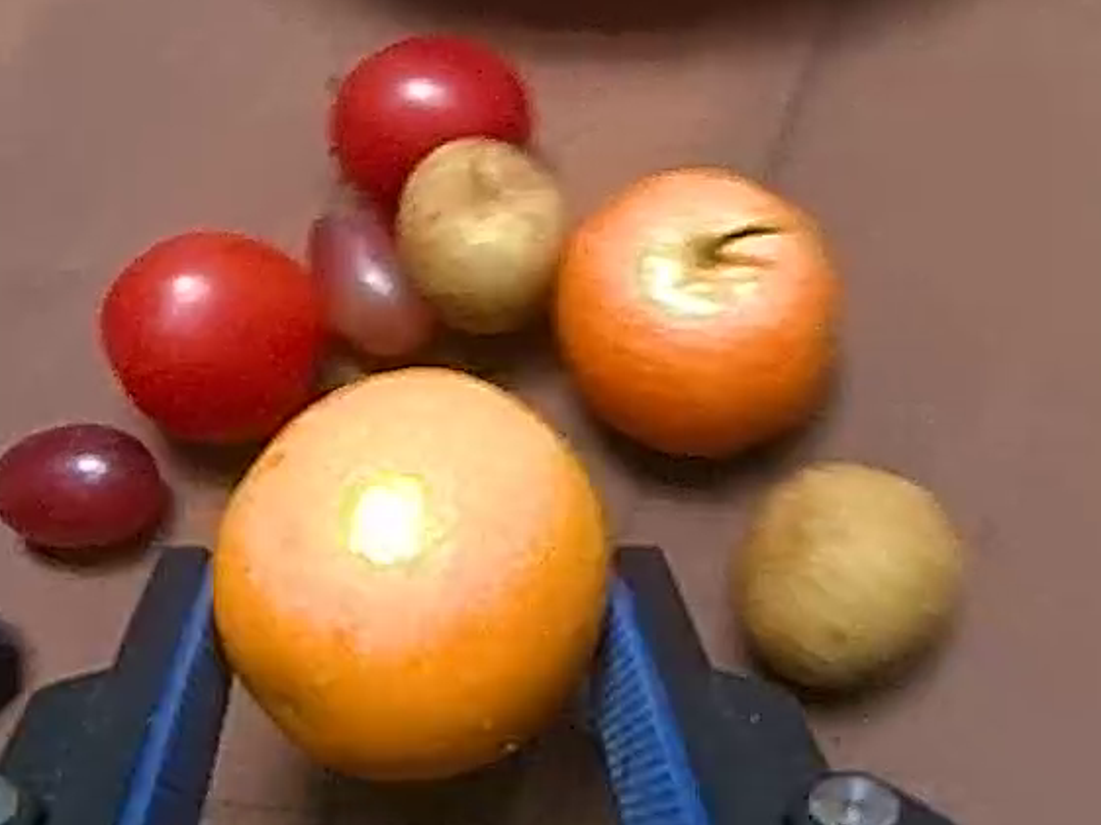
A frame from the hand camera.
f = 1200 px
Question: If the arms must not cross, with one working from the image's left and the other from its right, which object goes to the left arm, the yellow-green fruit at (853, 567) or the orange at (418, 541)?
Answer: the orange

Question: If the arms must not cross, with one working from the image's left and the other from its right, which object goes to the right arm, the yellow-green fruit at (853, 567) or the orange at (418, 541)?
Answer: the yellow-green fruit

